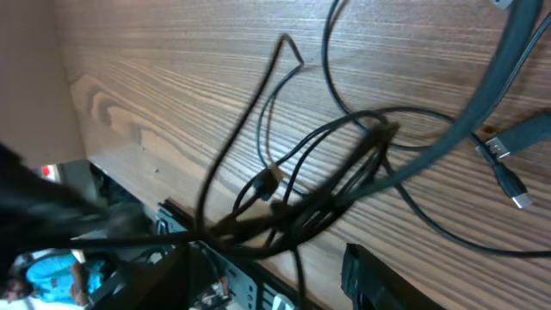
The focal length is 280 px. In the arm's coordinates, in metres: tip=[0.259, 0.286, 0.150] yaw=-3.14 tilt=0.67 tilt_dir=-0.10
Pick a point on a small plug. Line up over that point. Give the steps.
Small plug: pixel (513, 188)
Going straight down, the gripper lands at: (403, 141)
Error right in the image: about 0.069 m
Error up in the image: about -0.012 m
Image right, in the arm's axes = (cos(yaw), sin(yaw)) = (cos(-3.14), sin(-3.14)) = (-1.000, -0.002)
Image up, in the arm's axes = (-sin(yaw), cos(yaw)) = (0.002, -1.000)
Move = error right * image right + error up * image up = 0.069 * (-1.000, -0.002) + (-0.012) * (0.002, -1.000) = (-0.069, 0.012) m
New position = tip + move = (0.259, 0.286) + (-0.069, 0.012) = (0.190, 0.298) m
Length of the move = sqrt((-0.069)^2 + 0.012^2) = 0.070 m
Lined up before the move (within 0.02 m)? 0.070 >= 0.02, so no
